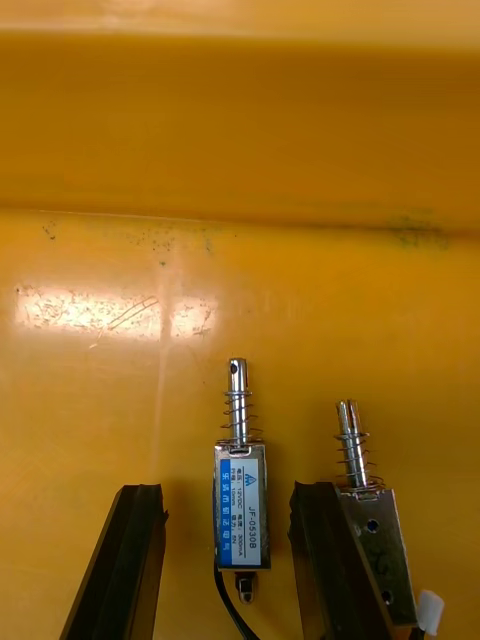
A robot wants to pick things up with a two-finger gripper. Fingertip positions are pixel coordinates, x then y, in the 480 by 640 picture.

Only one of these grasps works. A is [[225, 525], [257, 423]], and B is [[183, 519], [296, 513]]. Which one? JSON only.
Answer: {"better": "B", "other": "slips"}

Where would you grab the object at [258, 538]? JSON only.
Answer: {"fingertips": [[174, 459], [305, 459]]}

